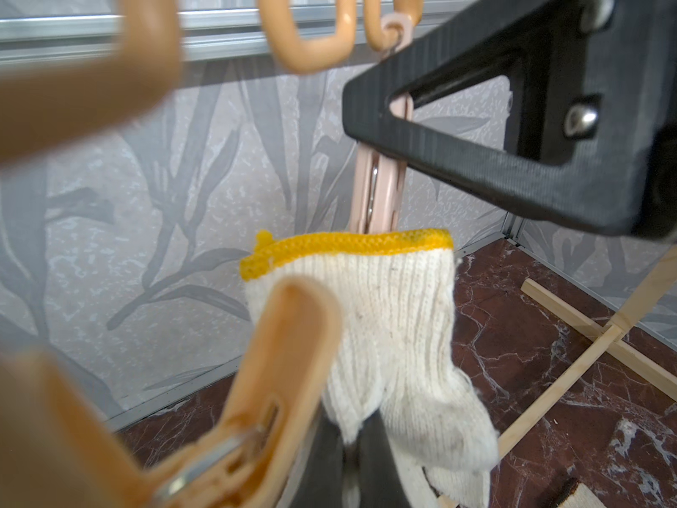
The depth of point (342, 427) is 76 millimeters.
By my estimate, point (251, 42) is 241 millimeters from the camera.
Point (323, 191) and point (432, 133) differ in depth, and the closer of them is point (432, 133).
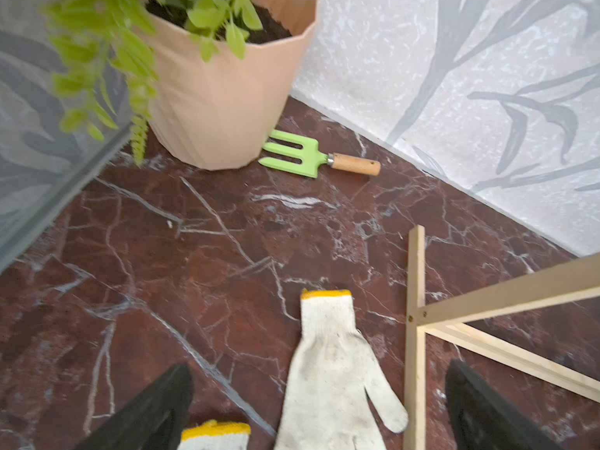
The depth of point (373, 37) is 387 millimeters.
By my estimate, point (423, 291) is 345 millimeters from the camera.
Point (488, 392) and point (306, 158) differ in depth, and the closer of them is point (488, 392).
